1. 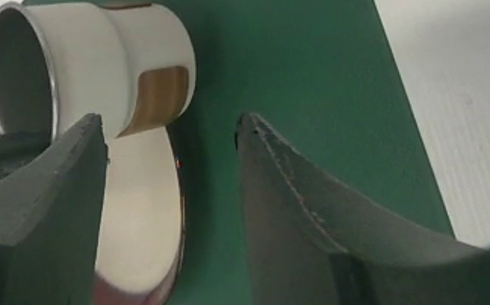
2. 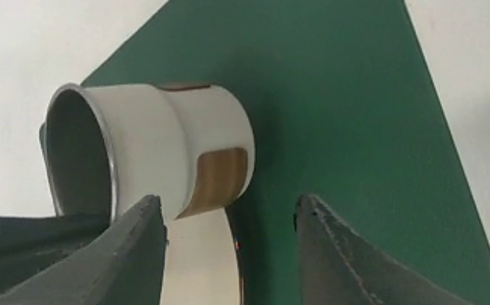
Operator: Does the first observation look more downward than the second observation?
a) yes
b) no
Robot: a) yes
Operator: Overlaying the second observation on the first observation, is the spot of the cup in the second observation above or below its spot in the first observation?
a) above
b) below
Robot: b) below
